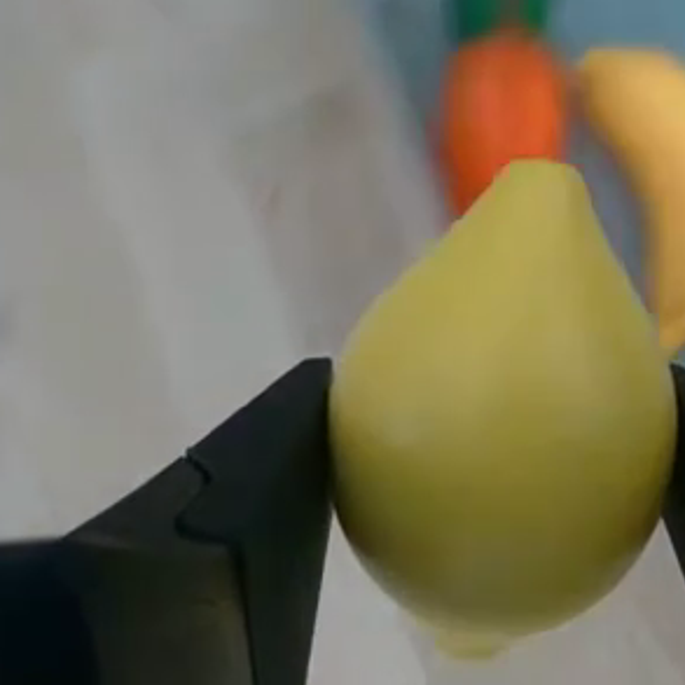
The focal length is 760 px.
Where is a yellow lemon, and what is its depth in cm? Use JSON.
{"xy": [501, 419], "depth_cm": 7.9}
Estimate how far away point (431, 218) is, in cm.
25.4
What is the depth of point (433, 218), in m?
0.254
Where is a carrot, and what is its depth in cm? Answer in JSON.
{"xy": [501, 111], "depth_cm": 21.7}
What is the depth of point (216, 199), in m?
0.263
